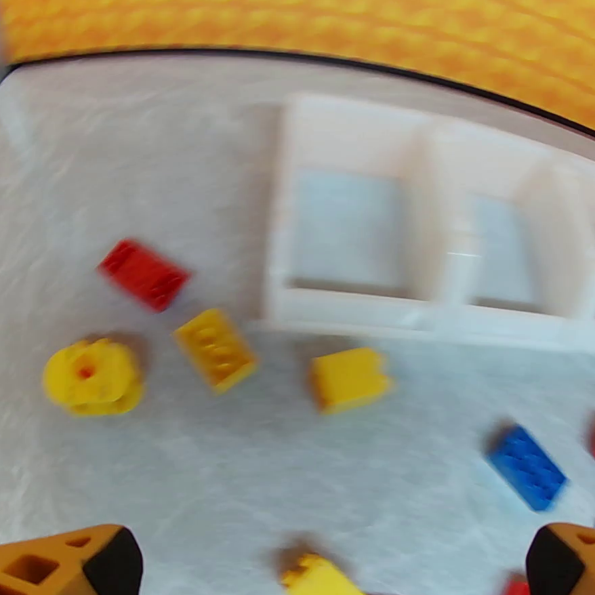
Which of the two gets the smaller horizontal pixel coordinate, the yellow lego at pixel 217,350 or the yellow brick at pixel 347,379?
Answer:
The yellow lego.
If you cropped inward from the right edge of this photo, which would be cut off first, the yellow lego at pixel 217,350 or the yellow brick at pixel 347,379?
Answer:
The yellow brick.
